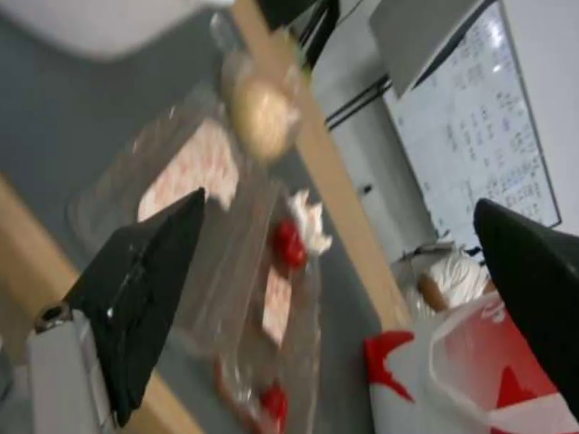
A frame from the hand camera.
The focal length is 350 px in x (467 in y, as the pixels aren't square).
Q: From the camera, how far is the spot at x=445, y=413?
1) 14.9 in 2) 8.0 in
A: 1
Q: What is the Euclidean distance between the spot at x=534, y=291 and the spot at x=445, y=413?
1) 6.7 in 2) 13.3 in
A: 2
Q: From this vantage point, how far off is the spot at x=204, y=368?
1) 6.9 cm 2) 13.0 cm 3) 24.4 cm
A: 3
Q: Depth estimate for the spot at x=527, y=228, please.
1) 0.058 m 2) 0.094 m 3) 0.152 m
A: 2
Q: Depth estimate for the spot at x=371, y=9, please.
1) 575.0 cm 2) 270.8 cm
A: 2
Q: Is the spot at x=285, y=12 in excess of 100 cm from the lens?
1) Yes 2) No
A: 2
